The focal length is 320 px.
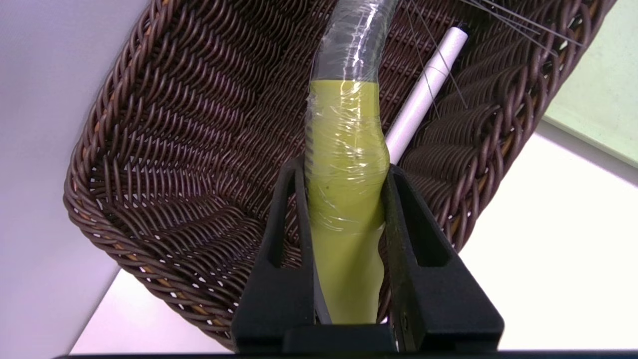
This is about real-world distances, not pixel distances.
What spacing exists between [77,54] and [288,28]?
0.146 metres

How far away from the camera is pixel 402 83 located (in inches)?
9.54

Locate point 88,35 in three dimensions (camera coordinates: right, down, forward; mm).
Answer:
(-120, -76, 165)

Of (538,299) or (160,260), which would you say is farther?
(538,299)

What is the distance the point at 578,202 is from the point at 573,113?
61 millimetres

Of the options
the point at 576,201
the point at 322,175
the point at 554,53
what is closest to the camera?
the point at 322,175

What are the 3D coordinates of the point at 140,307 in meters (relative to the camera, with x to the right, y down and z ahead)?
(-0.167, 0.117, 0.297)

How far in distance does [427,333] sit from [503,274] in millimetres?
199

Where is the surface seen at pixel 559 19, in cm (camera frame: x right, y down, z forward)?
(10.4, -7.0, 13.8)

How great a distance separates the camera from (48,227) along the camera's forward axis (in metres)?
0.216

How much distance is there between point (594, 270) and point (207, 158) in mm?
291

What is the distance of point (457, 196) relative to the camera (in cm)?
14.0

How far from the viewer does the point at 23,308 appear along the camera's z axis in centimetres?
24.0

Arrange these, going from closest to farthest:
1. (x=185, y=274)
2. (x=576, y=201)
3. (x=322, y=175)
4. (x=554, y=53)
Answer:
(x=322, y=175) → (x=554, y=53) → (x=185, y=274) → (x=576, y=201)

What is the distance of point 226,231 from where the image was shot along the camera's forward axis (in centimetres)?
23.3

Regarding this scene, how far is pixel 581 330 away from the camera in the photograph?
0.699ft

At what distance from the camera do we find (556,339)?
0.216 m

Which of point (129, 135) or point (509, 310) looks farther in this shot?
point (509, 310)

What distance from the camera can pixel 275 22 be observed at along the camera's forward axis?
0.242 meters

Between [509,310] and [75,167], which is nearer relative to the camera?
[75,167]

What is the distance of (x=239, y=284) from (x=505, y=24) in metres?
0.220

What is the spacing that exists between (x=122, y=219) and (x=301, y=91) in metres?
0.155

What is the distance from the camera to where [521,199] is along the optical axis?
0.228 m
